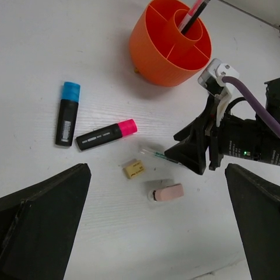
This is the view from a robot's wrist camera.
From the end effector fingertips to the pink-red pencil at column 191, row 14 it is 34.8 cm.
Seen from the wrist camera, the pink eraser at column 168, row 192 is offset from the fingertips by 1.0 cm right.
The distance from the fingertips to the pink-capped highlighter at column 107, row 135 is 25.1 cm.
